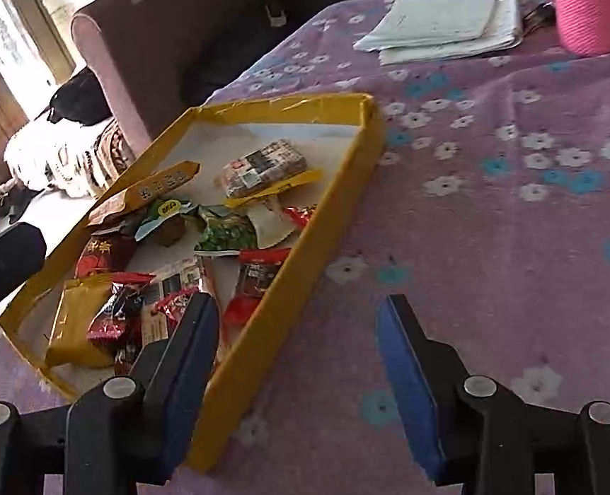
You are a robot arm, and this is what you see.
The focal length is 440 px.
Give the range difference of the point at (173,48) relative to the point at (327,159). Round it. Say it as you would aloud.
ninety-seven centimetres
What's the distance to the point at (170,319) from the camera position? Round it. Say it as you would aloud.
twenty-seven centimetres
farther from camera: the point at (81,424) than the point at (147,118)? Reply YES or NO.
NO
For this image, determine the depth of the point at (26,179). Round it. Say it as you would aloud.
two hundred twenty-six centimetres
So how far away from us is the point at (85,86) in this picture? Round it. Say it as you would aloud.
one hundred sixty-eight centimetres
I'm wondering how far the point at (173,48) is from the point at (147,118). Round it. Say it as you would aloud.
twenty-six centimetres
